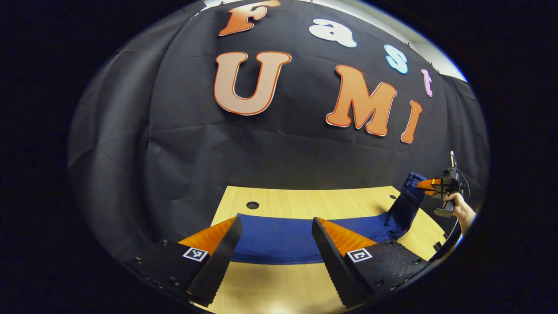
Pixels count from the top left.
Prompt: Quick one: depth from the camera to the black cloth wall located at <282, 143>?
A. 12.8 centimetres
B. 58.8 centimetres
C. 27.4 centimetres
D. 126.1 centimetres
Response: B

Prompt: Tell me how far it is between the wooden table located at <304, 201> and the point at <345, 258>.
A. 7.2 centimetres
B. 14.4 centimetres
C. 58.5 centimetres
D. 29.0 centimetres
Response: C

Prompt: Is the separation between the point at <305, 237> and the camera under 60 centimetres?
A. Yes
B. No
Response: A

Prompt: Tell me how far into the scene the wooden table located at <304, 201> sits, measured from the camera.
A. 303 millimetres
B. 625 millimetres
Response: B

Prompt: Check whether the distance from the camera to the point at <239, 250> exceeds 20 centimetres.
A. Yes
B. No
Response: A

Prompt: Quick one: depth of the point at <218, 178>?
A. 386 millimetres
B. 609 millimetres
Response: B

